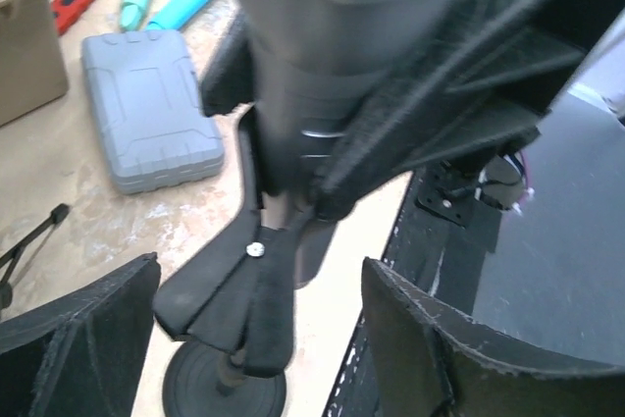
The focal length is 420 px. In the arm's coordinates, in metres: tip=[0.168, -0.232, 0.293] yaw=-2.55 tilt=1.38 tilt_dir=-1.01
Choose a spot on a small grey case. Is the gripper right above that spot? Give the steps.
Small grey case: pixel (159, 135)
Spot straight below the gripper: (260, 267)
Offset right in the image: about -0.081 m
Offset up in the image: about 0.226 m
Image right, in the arm's axes = (cos(yaw), sin(yaw)) = (cos(-2.55), sin(-2.55)) = (-0.830, -0.558)
Image up, in the arm's axes = (-sin(yaw), cos(yaw)) = (0.558, -0.830)
Move = offset right * image right + offset up * image up = -0.081 * (-0.830, -0.558) + 0.226 * (0.558, -0.830) = (0.193, -0.142) m
Target = tip + move = (0.168, -0.232) + (0.193, -0.142) = (0.361, -0.374) m
Distance to move = sqrt(0.193^2 + (-0.142)^2) = 0.240 m
Lined up (within 0.02 m)? 0.240 >= 0.02, so no
